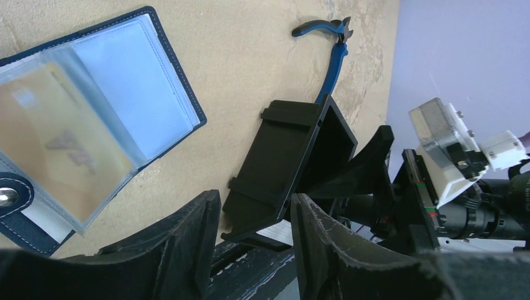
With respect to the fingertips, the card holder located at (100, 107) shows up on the left side of the frame.
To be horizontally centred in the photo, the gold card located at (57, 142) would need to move right.
